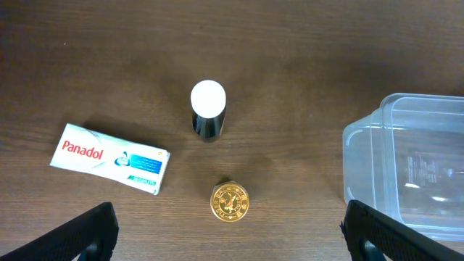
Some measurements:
(1) If the photo were flipped upside down, which of the white cap @ [208, 109] or the gold-lidded jar would end up nearer the top edge?
Solution: the gold-lidded jar
(2) If this photo were turned upside down, which would then appear lower in it: the white cap @ [208, 109] or the gold-lidded jar?
Solution: the white cap
(3) Is the strip of image to the left of the Panadol box @ [109, 157] narrower than the strip to its right?
Solution: yes
